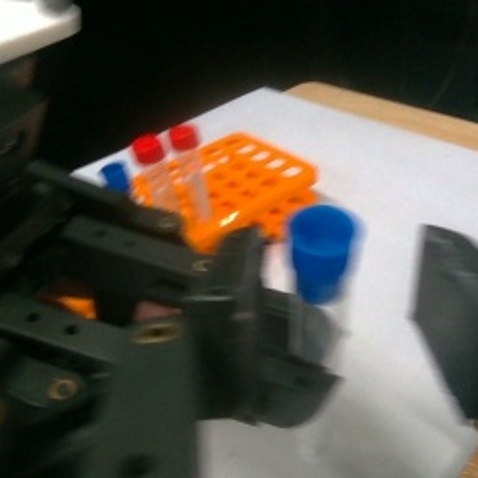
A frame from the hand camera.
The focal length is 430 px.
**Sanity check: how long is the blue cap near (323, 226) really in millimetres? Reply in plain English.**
around 22 mm

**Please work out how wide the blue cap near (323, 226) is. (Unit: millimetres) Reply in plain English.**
Roughly 13 mm.

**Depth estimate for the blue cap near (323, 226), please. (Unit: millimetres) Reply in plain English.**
99 mm or so.

